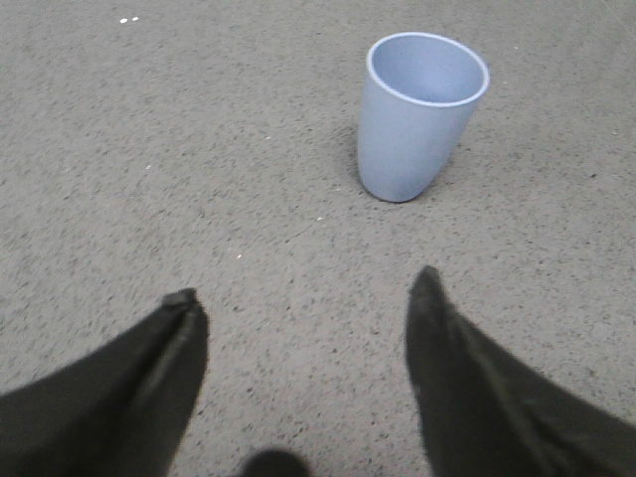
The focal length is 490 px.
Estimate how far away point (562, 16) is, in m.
0.588
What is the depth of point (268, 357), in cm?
29.3
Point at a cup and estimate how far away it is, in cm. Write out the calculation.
Pixel: (427, 81)
Edges: (412, 198), (432, 34)
Span in pixels = √((432 - 412)² + (198 - 34)²) = 165 px
True span ≈ 11.7 cm
Distance = focal length × true span / span in pixels = 490 × 11.7 / 165 = 34.7 cm
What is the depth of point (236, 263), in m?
0.331
